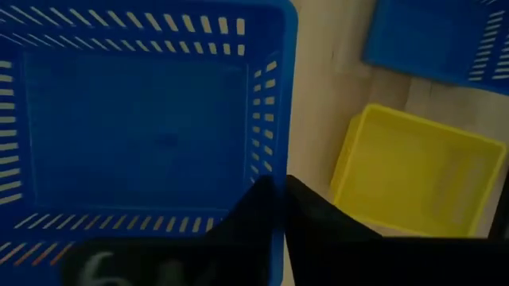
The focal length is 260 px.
[INFO] the yellow basket seen at (417, 168) distance from fingertips (inches): 11
[INFO] end effector approach distance the blue basket seen at (145, 83) (inches): 3
[INFO] the blue basket seen at (145, 83) horizontal side vs hand: left
